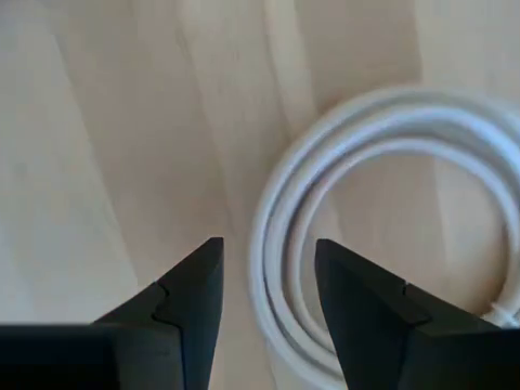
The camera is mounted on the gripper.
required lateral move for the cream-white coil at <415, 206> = Right
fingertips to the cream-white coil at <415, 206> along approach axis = 5 centimeters
